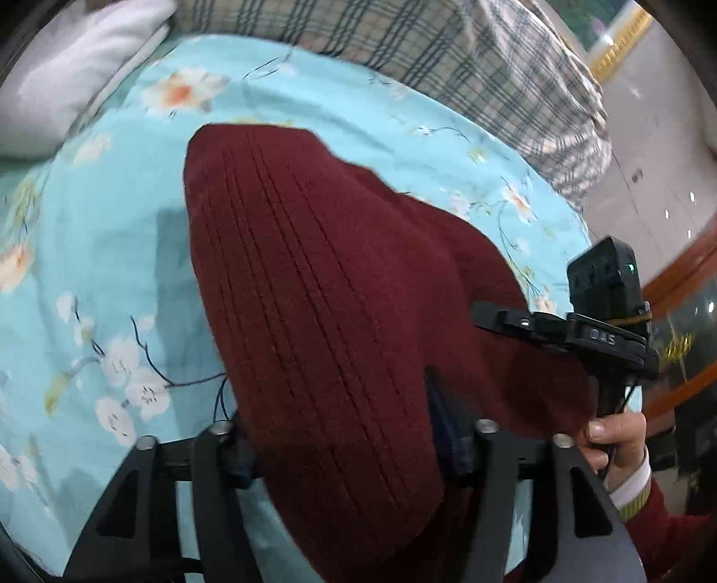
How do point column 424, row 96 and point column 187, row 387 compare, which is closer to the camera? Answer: point column 187, row 387
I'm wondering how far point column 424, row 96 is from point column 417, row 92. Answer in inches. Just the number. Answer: 0.6
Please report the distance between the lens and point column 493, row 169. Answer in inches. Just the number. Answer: 18.2
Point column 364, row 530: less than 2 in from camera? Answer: Nope
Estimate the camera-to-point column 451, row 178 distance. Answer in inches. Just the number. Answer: 15.1
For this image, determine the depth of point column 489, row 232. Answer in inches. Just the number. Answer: 14.8
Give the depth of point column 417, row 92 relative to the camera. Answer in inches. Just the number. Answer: 15.6
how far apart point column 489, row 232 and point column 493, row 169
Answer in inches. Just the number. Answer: 7.9
